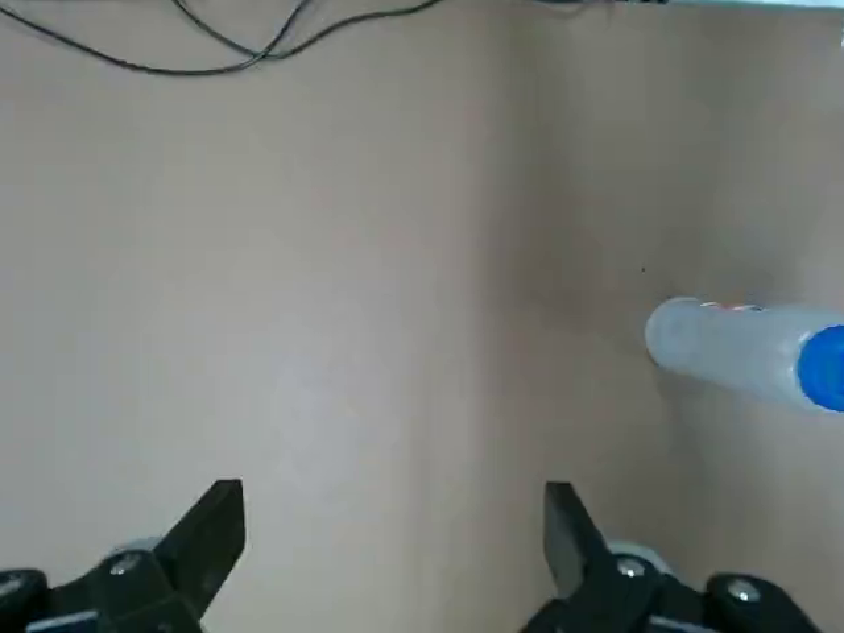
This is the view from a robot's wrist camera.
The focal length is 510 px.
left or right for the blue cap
Right

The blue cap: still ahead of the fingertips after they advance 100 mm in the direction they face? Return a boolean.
True

